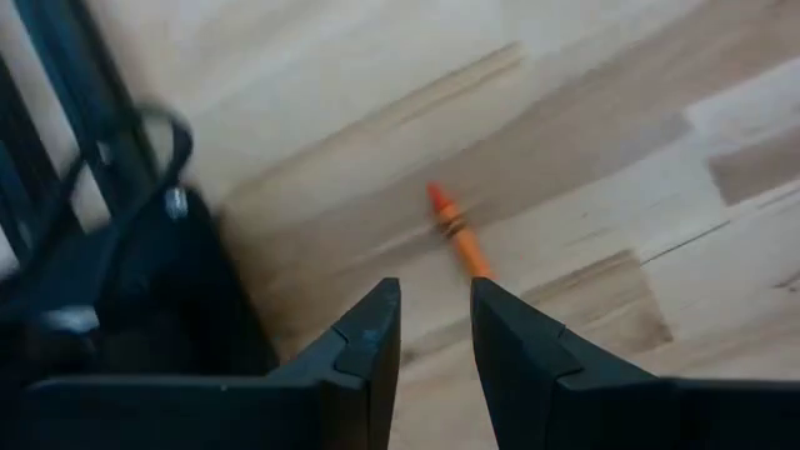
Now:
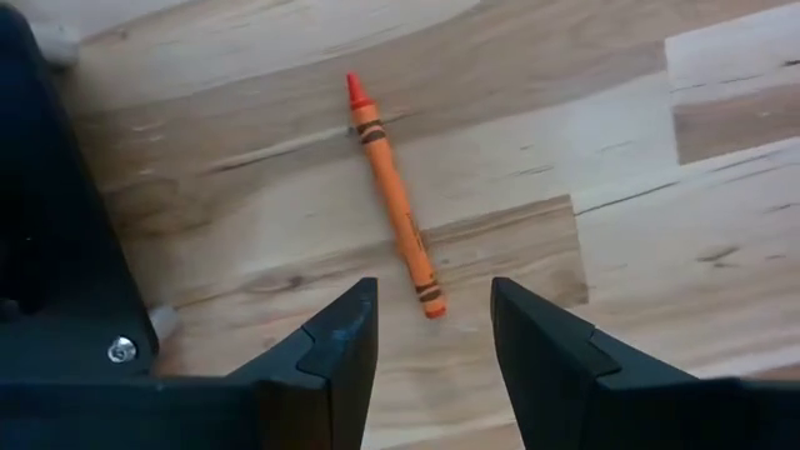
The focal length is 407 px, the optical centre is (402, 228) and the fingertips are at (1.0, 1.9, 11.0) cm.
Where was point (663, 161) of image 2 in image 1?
[709, 206]
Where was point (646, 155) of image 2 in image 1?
[692, 203]
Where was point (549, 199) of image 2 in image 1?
[613, 255]
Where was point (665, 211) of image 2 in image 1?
[724, 248]
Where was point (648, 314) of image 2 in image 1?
[737, 343]
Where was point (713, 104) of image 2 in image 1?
[743, 151]
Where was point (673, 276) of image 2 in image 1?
[749, 305]
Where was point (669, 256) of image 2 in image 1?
[740, 288]
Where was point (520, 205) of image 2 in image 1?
[590, 264]
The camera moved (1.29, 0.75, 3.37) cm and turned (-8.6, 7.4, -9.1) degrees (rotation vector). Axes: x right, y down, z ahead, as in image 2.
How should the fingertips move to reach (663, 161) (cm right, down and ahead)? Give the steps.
Match in image 1: (709, 206)
Lens distortion: small
Corrected for the turn = (709, 206) rotated by (8.6, -7.4, 9.1) degrees = (640, 190)
Shift in y = 190 - 161 = 29 px
Pixels from centre = 190 - 228 = -38 px
Depth = (focal length · move down - pixels from centre · move ahead) / shift = (407 · 0.75 - (-38) · 3.37) / 29 = (305.25 - (-128.06)) / 29 = 433.31 / 29 = 14.9 cm
Right of the camera ≈ 9.7 cm
Down from the camera ≈ -2.5 cm
From the fingertips = (right, down, depth) - fingertips = (9.7, -2.5, 14.9) - (1.0, 1.9, 11.0) = (8.7, -4.4, 3.9) cm
Would closing now pinch that exact spot? no
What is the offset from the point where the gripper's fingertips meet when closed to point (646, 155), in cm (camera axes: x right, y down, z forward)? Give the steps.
Match in image 1: (692, 203)
Lens distortion: small
Corrected for the turn = (692, 203) rotated by (8.6, -7.4, 9.1) degrees = (627, 185)
Shift in y = 185 - 155 = 30 px
Pixels from centre = 185 - 228 = -43 px
Depth = (focal length · move down - pixels from centre · move ahead) / shift = (407 · 0.75 - (-43) · 3.37) / 30 = (305.25 - (-144.91)) / 30 = 450.16 / 30 = 15.0 cm
Right of the camera = (x - centre x) · depth / focal length = (646 - 402) · 15.0 / 407 = 9.0 cm
Down from the camera = (y - centre y) · depth / focal length = (155 - 228) · 15.0 / 407 = -2.7 cm
From the fingertips = (right, down, depth) - fingertips = (9.0, -2.7, 15.0) - (1.0, 1.9, 11.0) = (8.0, -4.6, 4.0) cm
Would closing now pinch that exact spot? no
